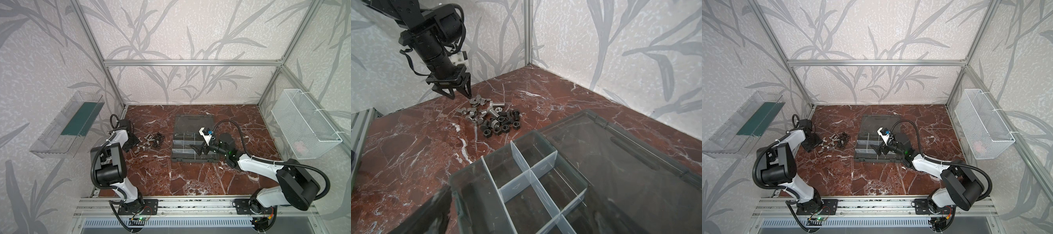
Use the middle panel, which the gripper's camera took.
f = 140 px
How much farther forward along the gripper's pointing direction is the black hex nuts at (504, 128) than the fingertips? Tell me briefly.

Looks like 266 mm.

Would lining up on the black hex nuts at (504, 128) mean heading right?

No.

